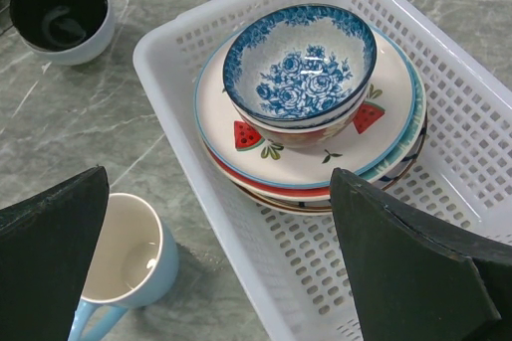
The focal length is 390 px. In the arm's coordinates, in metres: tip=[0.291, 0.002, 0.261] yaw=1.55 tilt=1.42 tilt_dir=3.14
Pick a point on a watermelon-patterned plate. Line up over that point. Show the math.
Watermelon-patterned plate: at (266, 163)
Where the gripper would land: (248, 264)
Gap right in the picture ~ 0.015 m
Gap up in the picture ~ 0.094 m
Picture right, in the arm's axes = (cos(yaw), sin(yaw)) = (cos(1.55), sin(1.55)) = (0.021, 1.000)
Picture up, in the arm's axes = (-sin(yaw), cos(yaw)) = (-1.000, 0.021)
Move = gap right * picture right + gap up * picture up = 0.015 * (0.021, 1.000) + 0.094 * (-1.000, 0.021) = (-0.094, 0.017) m
Target = tip + move = (0.291, 0.002) + (-0.094, 0.017) = (0.197, 0.019) m
Distance to move = sqrt((-0.094)**2 + 0.017**2) = 0.096 m
Lined up before the move (within 0.02 m)? 0.096 >= 0.02, so no
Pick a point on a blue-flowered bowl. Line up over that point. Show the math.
Blue-flowered bowl: at (299, 67)
Where the gripper would land: (248, 264)
Gap right in the picture ~ 0.049 m
Gap up in the picture ~ 0.170 m
Picture right, in the arm's axes = (cos(yaw), sin(yaw)) = (cos(1.55), sin(1.55)) = (0.021, 1.000)
Picture up, in the arm's axes = (-sin(yaw), cos(yaw)) = (-1.000, 0.021)
Move = gap right * picture right + gap up * picture up = 0.049 * (0.021, 1.000) + 0.170 * (-1.000, 0.021) = (-0.169, 0.053) m
Target = tip + move = (0.291, 0.002) + (-0.169, 0.053) = (0.122, 0.055) m
Distance to move = sqrt((-0.169)**2 + 0.053**2) = 0.177 m
Lined up before the move (within 0.02 m)? 0.177 >= 0.02, so no
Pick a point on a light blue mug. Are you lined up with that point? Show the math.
Light blue mug: at (133, 269)
Where the gripper would land: (248, 264)
Gap right in the picture ~ -0.120 m
Gap up in the picture ~ 0.019 m
Picture right, in the arm's axes = (cos(yaw), sin(yaw)) = (cos(1.55), sin(1.55)) = (0.021, 1.000)
Picture up, in the arm's axes = (-sin(yaw), cos(yaw)) = (-1.000, 0.021)
Move = gap right * picture right + gap up * picture up = -0.120 * (0.021, 1.000) + 0.019 * (-1.000, 0.021) = (-0.022, -0.120) m
Target = tip + move = (0.291, 0.002) + (-0.022, -0.120) = (0.269, -0.118) m
Distance to move = sqrt((-0.022)**2 + (-0.120)**2) = 0.122 m
Lined up (within 0.02 m)? 0.122 >= 0.02, so no
